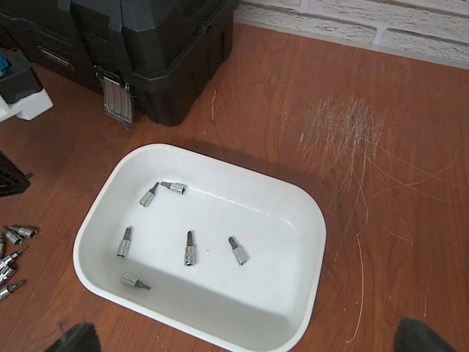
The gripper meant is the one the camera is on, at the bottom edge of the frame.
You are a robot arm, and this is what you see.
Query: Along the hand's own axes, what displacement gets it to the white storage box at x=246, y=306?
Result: 0.2 inches left, 8.0 inches down, 7.3 inches forward
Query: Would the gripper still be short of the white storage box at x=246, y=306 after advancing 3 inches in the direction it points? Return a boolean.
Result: true
